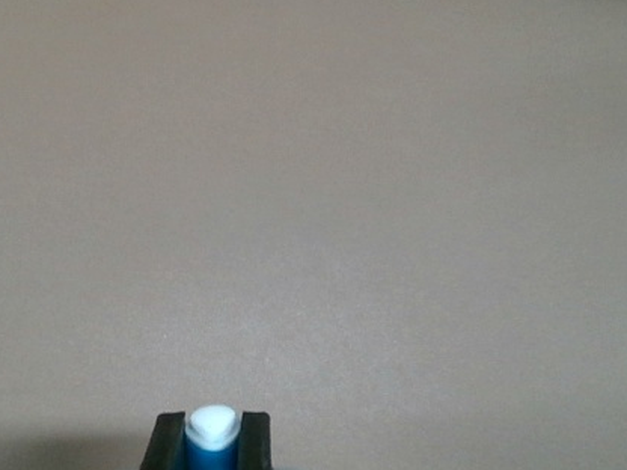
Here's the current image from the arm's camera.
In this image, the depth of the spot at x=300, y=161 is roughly 345 mm.
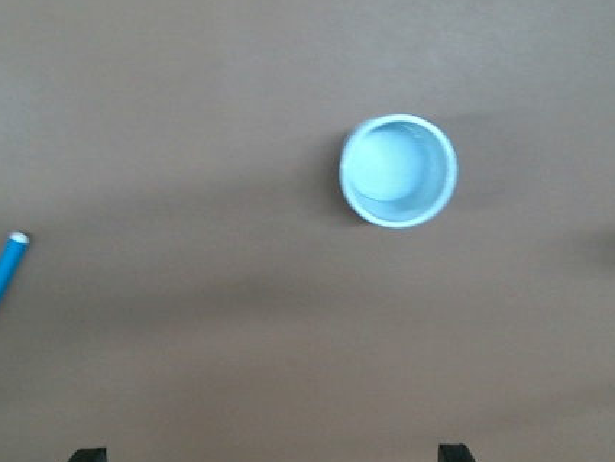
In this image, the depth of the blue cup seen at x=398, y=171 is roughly 530 mm.
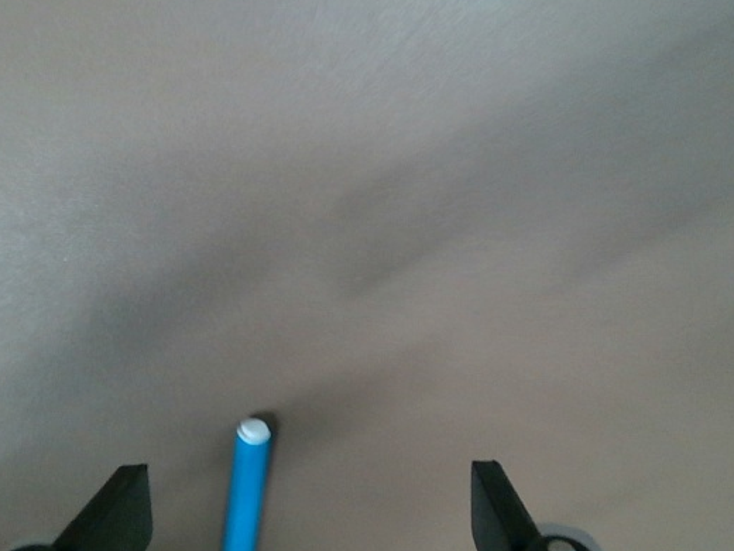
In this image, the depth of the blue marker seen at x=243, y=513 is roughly 261 mm.
